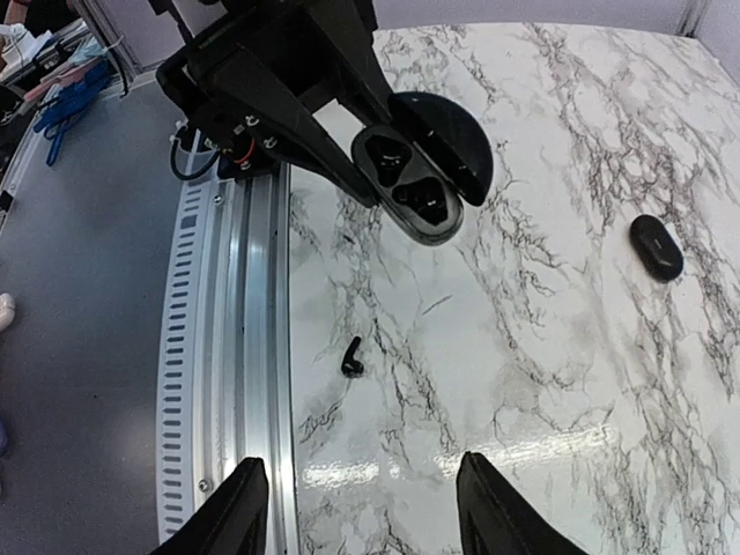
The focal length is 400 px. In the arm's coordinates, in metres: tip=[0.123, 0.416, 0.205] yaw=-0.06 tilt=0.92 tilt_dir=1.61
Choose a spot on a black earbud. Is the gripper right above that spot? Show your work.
Black earbud: pixel (353, 369)
Going straight down, the gripper lands at: (396, 463)
Error right in the picture ~ -0.030 m
Error up in the picture ~ 0.072 m
Picture right, in the arm's axes = (cos(yaw), sin(yaw)) = (cos(-0.06), sin(-0.06)) = (0.998, -0.060)
Picture up, in the arm's axes = (-sin(yaw), cos(yaw)) = (0.060, 0.998)
Move = error right * picture right + error up * picture up = -0.030 * (0.998, -0.060) + 0.072 * (0.060, 0.998) = (-0.026, 0.074) m
New position = tip + move = (0.123, 0.416) + (-0.026, 0.074) = (0.097, 0.490) m
Length of the move = sqrt((-0.026)**2 + 0.074**2) = 0.078 m
Lined up (within 0.02 m)? 0.078 >= 0.02, so no
